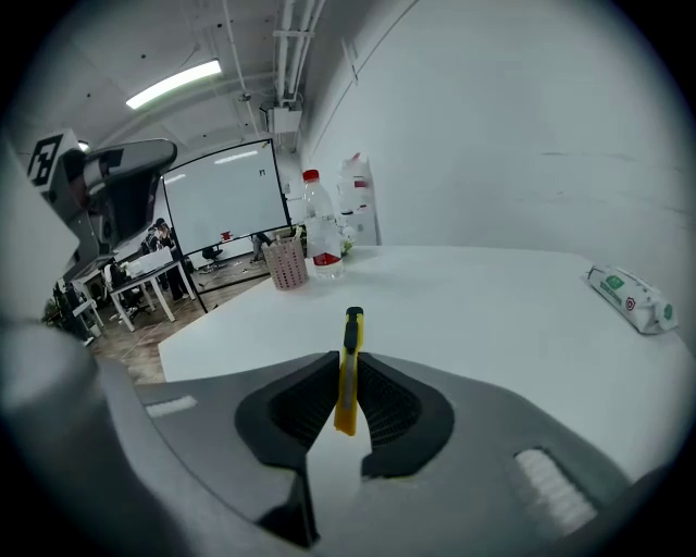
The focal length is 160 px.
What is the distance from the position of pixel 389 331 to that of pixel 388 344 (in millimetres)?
21

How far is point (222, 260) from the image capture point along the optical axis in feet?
14.167

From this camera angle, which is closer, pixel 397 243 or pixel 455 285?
pixel 455 285

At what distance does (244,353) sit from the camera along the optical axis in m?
0.180

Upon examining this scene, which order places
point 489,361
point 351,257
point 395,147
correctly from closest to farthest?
point 489,361
point 351,257
point 395,147

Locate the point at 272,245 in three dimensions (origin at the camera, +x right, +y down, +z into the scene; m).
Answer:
(-0.163, -0.061, 0.321)

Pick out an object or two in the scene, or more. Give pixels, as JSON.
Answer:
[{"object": "yellow utility knife", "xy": [348, 364]}]

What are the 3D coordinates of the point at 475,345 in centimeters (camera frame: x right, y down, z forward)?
(13.2, 7.5, 14.0)

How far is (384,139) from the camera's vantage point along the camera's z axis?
96.3 centimetres

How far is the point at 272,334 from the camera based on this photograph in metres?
0.211

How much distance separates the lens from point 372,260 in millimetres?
423

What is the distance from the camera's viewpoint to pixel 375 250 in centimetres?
50.3

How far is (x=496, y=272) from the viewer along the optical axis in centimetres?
26.1

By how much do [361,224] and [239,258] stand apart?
4.513 meters

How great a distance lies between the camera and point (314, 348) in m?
0.179

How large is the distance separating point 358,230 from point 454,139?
957mm

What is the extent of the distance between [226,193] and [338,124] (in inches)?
55.12
